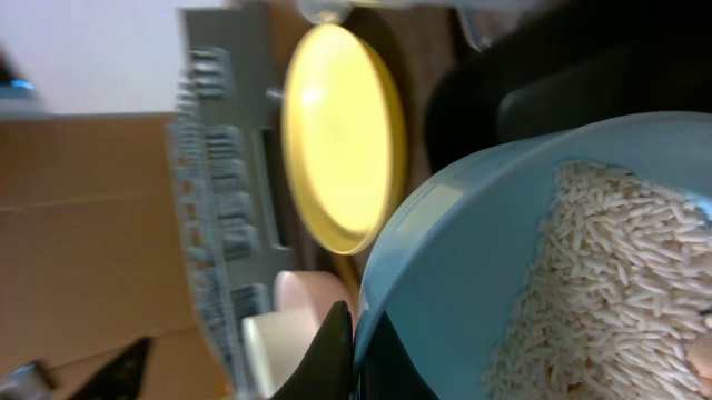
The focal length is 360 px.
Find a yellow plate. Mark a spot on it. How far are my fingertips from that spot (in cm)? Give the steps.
Where the fingertips would meet: at (351, 330), depth ≈ 9.5 cm
Yellow plate: at (342, 112), depth ≈ 30.8 cm
Ahead = object depth - fingertip depth = 30.8 - 9.5 = 21.3 cm
Right of the fingertips ≈ -0.9 cm
Down from the fingertips ≈ -10.8 cm
Total distance = √(ahead² + right² + down²) = √(21.3² + (-0.9)² + (-10.8)²) = 23.9 cm
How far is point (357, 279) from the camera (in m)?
0.33
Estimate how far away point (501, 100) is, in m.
0.17
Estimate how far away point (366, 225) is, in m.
0.30
